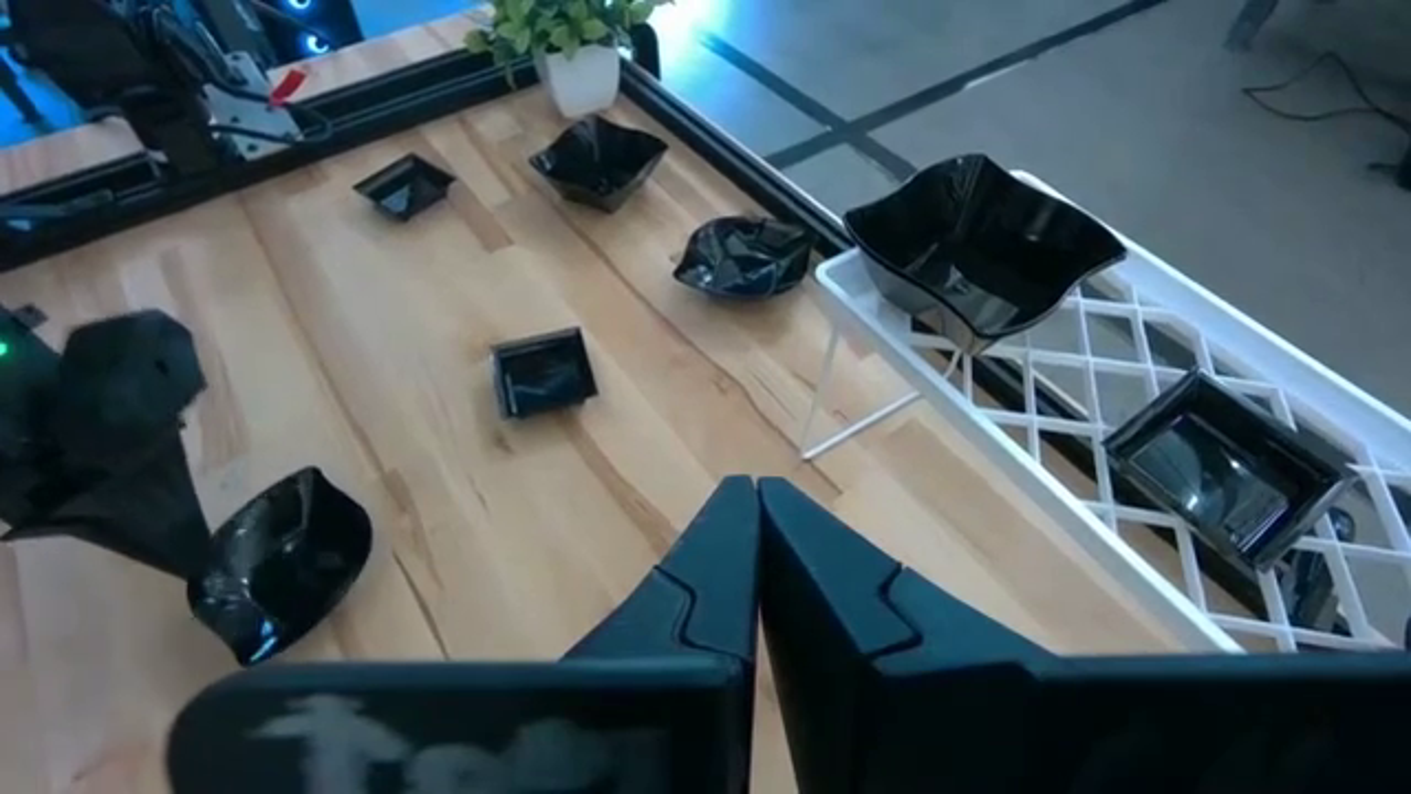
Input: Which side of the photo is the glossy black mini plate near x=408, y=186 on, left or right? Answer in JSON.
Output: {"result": "left"}
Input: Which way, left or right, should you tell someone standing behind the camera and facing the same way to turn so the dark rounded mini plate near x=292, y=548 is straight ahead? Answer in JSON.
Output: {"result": "left"}
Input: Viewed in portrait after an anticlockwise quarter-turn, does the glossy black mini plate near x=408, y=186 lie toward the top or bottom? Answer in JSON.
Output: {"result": "bottom"}
